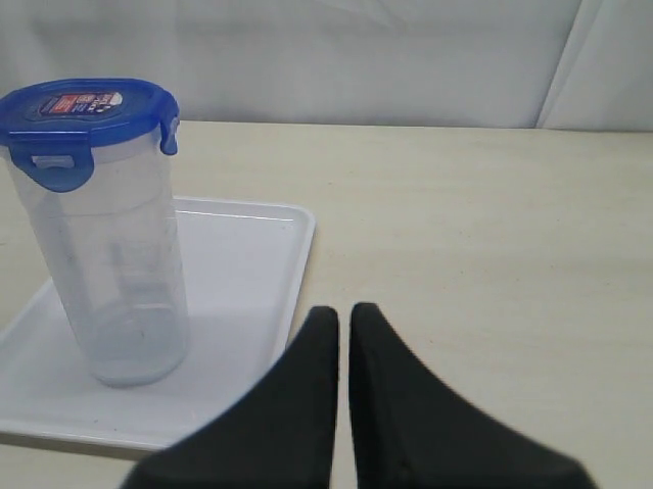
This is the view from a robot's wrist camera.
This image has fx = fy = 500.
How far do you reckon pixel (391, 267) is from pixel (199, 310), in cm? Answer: Approximately 16.5 centimetres.
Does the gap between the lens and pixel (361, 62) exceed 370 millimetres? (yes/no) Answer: Yes.
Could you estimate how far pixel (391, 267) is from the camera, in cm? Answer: Approximately 43.9 centimetres.
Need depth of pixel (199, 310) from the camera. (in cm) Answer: Approximately 38.8 centimetres.
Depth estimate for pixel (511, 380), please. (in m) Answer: Approximately 0.345 metres.
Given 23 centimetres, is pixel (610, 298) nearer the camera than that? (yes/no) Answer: No.
